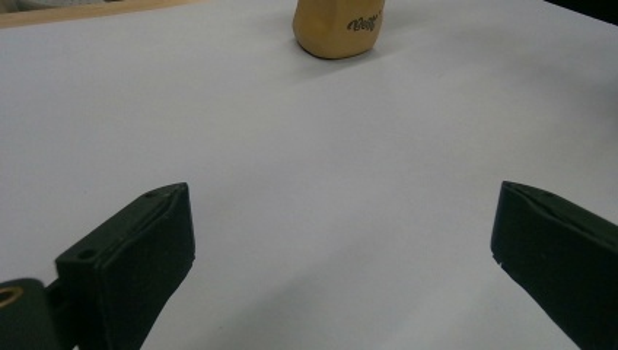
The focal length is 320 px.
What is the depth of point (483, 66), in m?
0.320
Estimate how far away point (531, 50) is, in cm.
36.0
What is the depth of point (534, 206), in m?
0.077
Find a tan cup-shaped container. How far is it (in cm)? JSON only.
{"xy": [335, 25], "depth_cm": 27.0}
